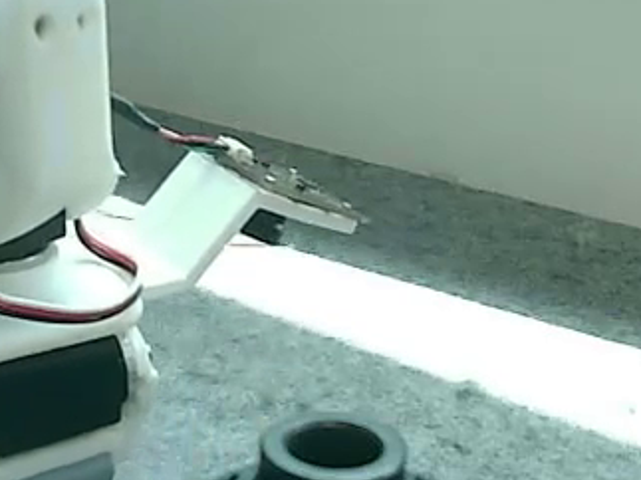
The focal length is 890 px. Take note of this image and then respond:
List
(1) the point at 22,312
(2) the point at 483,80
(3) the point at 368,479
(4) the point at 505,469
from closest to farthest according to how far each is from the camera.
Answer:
(3) the point at 368,479 < (1) the point at 22,312 < (4) the point at 505,469 < (2) the point at 483,80

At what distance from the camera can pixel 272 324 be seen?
38.1 cm

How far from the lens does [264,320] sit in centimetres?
38.4

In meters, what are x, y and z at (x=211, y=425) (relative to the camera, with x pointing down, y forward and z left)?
(0.067, 0.323, 0.040)

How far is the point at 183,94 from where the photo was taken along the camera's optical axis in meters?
0.58

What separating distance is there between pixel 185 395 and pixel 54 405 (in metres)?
0.14

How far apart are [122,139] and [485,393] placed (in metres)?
0.30

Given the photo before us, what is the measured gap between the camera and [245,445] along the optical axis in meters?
0.31

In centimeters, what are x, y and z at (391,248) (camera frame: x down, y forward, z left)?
(0.4, 44.0, -3.5)

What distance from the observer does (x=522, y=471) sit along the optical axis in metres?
0.30

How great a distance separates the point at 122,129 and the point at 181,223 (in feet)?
1.11

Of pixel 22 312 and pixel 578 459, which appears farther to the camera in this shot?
pixel 578 459

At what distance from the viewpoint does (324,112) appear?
1.754ft

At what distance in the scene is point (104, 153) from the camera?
0.673ft

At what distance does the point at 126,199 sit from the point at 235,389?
6.74 inches

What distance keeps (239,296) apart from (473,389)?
0.12 meters

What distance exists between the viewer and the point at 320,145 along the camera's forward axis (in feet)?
1.79

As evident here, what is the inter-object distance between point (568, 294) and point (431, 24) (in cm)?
16.5

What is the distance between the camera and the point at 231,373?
0.35 m

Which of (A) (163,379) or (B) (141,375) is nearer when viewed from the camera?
(B) (141,375)

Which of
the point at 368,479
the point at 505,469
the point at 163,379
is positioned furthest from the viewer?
the point at 163,379

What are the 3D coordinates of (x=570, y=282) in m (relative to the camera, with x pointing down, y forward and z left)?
(0.020, 0.417, -0.118)

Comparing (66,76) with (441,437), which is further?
(441,437)
